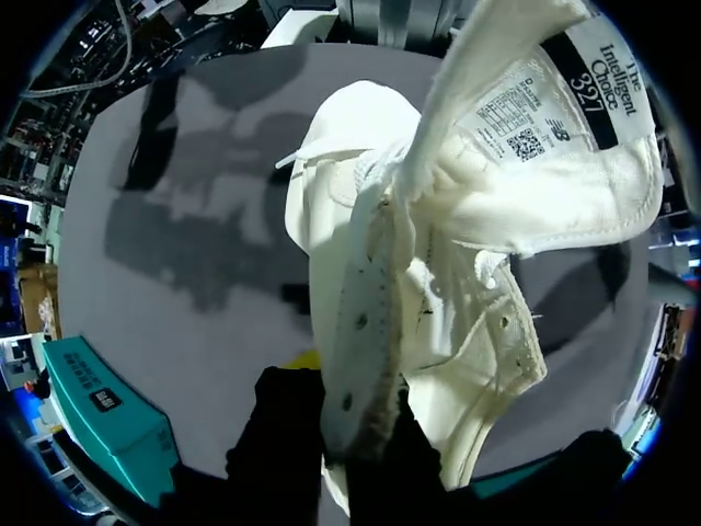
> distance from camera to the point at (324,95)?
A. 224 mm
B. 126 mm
A.
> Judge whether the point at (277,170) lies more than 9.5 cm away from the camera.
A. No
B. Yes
B.
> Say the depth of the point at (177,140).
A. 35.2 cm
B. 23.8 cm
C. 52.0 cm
B.
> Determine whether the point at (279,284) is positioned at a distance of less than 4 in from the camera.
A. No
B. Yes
A.
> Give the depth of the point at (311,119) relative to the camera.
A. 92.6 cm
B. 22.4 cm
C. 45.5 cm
B.
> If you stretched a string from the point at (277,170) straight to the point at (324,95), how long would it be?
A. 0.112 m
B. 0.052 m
A.
